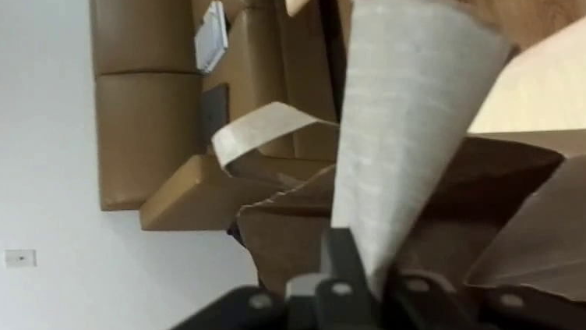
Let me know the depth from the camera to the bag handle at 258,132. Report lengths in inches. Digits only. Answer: 12.7
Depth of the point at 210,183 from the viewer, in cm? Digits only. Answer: 200.0
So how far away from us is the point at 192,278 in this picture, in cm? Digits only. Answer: 275.6
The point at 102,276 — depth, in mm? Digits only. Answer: 2550
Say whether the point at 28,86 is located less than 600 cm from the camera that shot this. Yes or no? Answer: yes
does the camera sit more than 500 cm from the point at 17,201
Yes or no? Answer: no
